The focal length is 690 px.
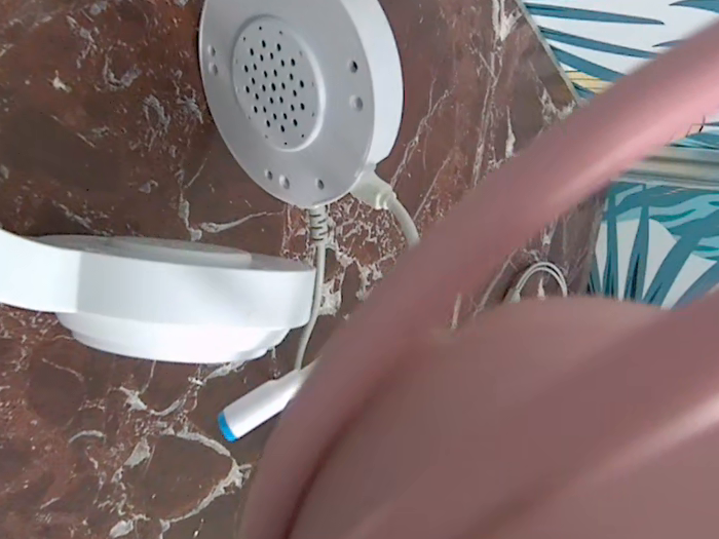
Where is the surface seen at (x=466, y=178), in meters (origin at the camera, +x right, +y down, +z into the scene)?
(0.079, -0.068, 0.549)

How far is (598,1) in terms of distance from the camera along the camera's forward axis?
61.1cm

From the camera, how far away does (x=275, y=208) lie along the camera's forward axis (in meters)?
0.366

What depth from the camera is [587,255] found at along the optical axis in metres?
0.839

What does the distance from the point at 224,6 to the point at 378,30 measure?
0.073 metres

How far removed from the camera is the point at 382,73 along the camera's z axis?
248mm

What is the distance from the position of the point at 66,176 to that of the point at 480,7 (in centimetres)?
36.6

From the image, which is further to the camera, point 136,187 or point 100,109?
point 136,187

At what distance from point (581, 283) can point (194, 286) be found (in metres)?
0.709

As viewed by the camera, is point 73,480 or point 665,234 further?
point 665,234

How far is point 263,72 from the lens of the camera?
274 mm

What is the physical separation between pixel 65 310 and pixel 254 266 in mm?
59

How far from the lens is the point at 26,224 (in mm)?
246

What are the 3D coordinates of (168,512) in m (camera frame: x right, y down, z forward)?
(-0.095, 0.109, 0.339)

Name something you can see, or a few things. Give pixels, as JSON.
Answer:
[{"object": "short microphone boom", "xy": [256, 409]}]

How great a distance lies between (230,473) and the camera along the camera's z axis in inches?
14.66

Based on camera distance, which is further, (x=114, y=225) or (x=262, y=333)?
(x=114, y=225)

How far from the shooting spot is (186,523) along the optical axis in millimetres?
350
